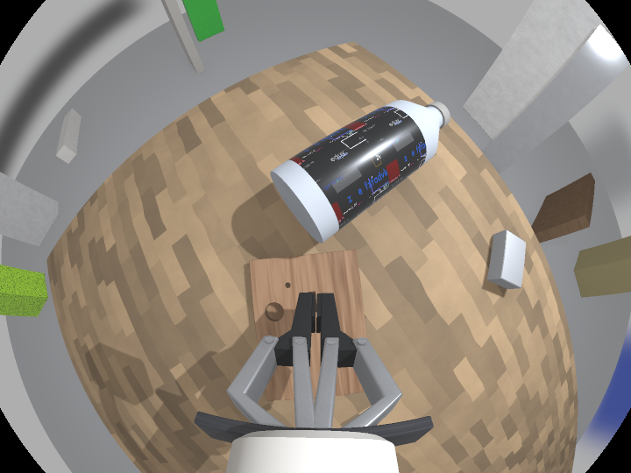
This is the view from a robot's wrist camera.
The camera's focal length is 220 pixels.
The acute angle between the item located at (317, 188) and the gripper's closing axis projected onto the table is 39°.
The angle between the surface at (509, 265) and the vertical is 90°.
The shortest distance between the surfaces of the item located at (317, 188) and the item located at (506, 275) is 0.12 metres.
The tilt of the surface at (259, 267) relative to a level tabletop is 0°.
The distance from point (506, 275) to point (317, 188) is 0.21 metres.
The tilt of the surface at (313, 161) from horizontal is 15°.
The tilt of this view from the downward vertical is 13°.
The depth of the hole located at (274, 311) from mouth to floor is 0.01 metres.
